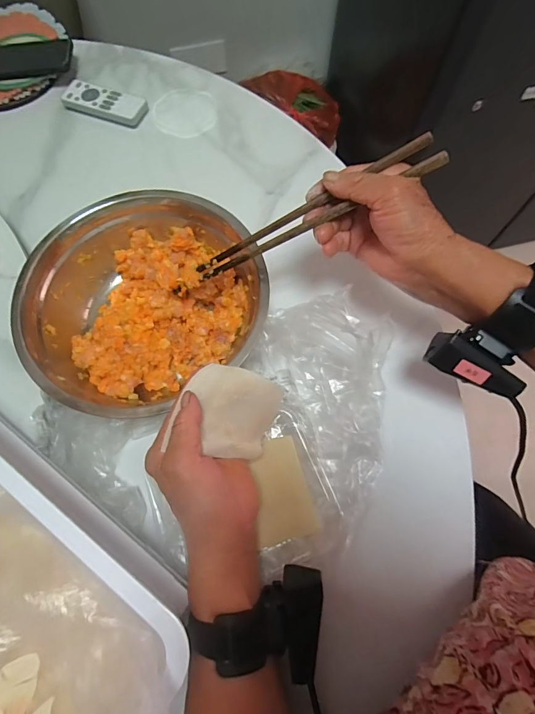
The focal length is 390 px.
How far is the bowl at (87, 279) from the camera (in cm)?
38.8
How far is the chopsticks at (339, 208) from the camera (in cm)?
32.4
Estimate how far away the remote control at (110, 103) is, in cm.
53.6
